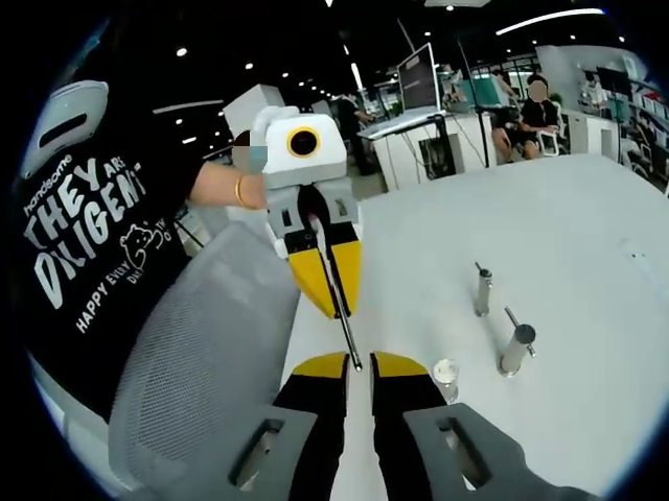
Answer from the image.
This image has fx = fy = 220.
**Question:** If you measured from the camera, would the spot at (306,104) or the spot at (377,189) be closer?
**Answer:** The spot at (377,189)

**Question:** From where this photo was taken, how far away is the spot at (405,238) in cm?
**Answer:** Roughly 39.3 cm

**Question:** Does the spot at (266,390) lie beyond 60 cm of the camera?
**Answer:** No

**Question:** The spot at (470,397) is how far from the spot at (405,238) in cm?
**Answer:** Roughly 29.1 cm

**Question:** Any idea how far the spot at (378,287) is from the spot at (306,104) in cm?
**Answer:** Roughly 496.0 cm

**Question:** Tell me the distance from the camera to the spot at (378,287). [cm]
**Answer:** Roughly 31.8 cm

